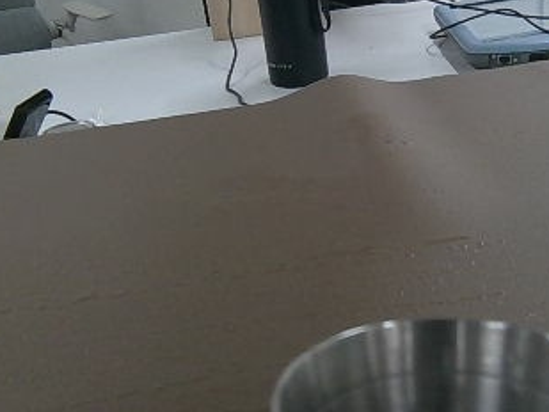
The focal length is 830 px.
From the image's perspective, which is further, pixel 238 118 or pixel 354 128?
pixel 238 118

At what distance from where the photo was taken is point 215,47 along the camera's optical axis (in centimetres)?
115.7

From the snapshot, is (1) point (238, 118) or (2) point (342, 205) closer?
(2) point (342, 205)

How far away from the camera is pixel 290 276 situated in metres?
0.386

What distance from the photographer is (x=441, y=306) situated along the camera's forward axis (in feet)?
1.131

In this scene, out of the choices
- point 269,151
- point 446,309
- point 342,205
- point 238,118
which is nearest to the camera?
point 446,309

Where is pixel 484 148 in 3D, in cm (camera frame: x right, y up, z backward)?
(12.4, 3.4, -47.9)

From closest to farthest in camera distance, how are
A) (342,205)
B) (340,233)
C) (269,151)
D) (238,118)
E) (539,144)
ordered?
(340,233) → (342,205) → (539,144) → (269,151) → (238,118)

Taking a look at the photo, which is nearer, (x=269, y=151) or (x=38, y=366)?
(x=38, y=366)

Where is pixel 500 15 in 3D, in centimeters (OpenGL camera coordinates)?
(28.3, 24.1, -100.7)

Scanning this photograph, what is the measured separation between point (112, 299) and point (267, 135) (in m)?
0.192

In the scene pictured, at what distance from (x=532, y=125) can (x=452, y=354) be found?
1.051ft

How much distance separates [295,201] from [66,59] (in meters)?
0.830

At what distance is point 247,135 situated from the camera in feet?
1.811

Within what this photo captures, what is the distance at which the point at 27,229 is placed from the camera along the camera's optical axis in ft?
1.539

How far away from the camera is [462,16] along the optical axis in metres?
1.023

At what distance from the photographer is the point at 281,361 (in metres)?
0.330

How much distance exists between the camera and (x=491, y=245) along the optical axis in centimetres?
38.0

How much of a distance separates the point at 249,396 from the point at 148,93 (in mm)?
734

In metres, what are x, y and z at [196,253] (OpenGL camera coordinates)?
(-0.038, -0.023, -0.418)

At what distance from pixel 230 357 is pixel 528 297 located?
0.126 m

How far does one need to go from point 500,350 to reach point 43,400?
0.631ft

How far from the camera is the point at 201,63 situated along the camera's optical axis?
43.06 inches
